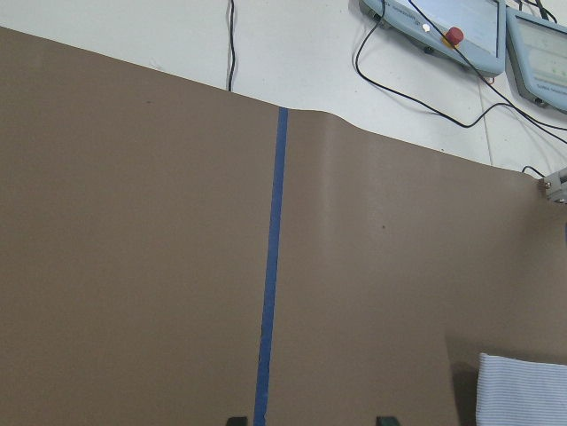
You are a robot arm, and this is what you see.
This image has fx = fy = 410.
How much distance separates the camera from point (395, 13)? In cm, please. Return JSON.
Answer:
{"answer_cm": 69.6}
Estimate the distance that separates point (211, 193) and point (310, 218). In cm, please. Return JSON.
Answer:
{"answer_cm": 9.9}
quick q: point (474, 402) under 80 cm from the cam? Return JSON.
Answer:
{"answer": true}
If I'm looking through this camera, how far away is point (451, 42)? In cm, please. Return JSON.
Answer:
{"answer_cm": 70.8}
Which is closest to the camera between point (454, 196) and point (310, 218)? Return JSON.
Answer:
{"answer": "point (310, 218)"}
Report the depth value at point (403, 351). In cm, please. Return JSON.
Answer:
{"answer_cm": 38.9}
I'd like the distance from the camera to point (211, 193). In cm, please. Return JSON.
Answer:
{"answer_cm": 37.7}
